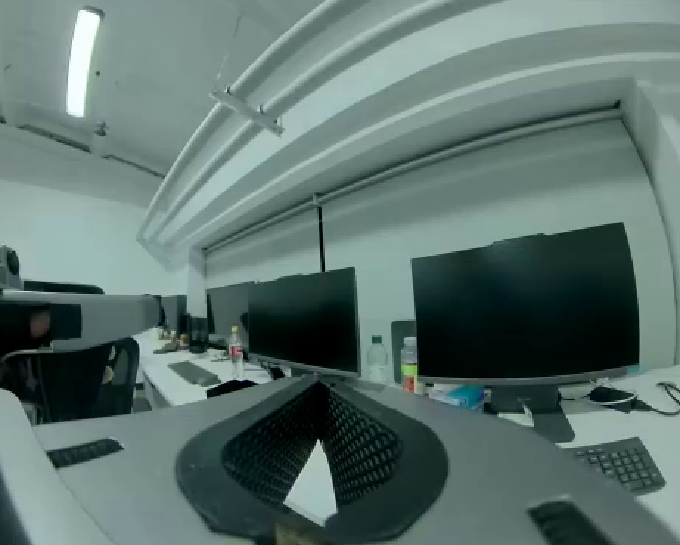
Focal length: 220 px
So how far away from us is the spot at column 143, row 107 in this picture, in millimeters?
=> ~1535 millimeters
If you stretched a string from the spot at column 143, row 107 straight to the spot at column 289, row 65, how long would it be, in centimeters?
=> ~177.4 centimeters
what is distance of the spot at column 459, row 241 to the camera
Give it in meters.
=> ~0.930 meters
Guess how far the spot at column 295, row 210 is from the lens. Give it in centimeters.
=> ~147.2 centimeters
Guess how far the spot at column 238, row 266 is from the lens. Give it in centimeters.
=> ~191.0 centimeters
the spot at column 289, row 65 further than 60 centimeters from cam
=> yep
